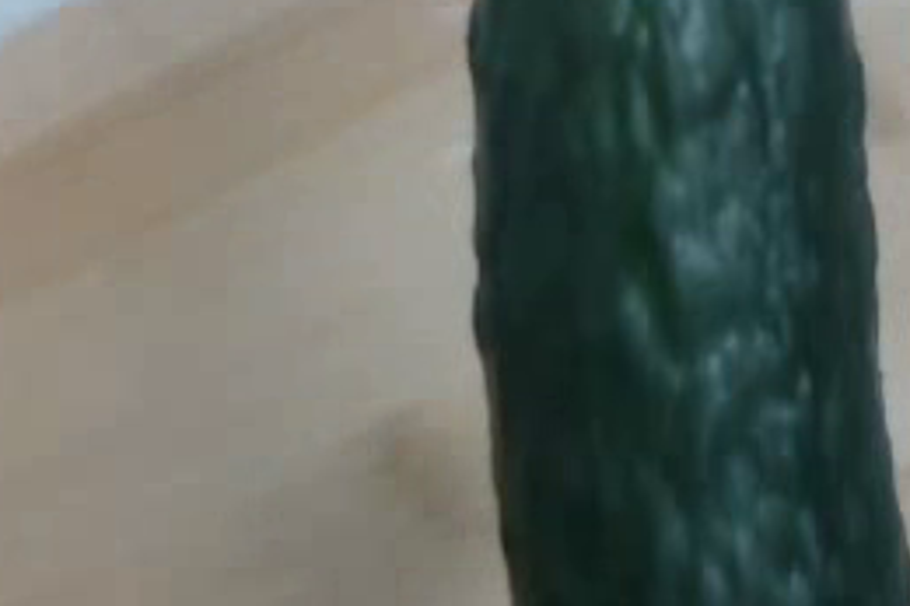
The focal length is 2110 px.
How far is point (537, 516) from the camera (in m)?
0.163
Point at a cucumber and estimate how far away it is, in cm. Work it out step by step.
Location: (712, 572)
Edges: (494, 472), (888, 431)
Span in pixels = √((888 − 494)² + (472 − 431)²) = 396 px
Physical span ≈ 3.1 cm
Depth = focal length × physical span / span in pixels = 2110 × 3.1 / 396 = 16.5 cm
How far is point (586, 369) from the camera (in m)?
0.159
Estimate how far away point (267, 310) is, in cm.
35.6
